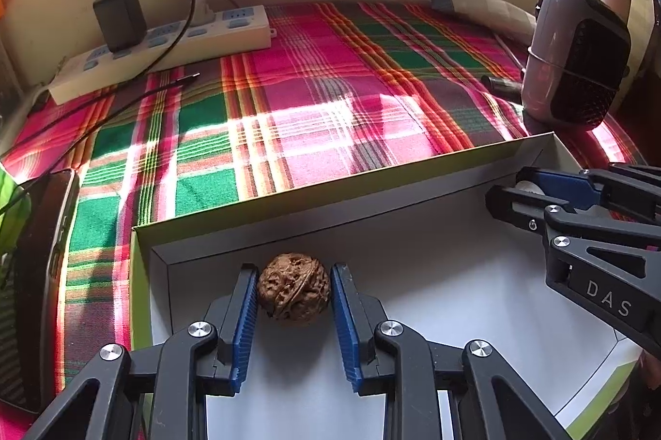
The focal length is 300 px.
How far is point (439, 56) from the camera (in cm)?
25.7
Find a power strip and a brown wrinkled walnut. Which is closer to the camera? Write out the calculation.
Power strip: pixel (236, 30), depth ≈ 24.4 cm
Brown wrinkled walnut: pixel (292, 289), depth ≈ 10.2 cm
Compare the depths: 10.2 < 24.4
Closer: brown wrinkled walnut
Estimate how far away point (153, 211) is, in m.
0.153
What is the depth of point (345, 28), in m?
0.292
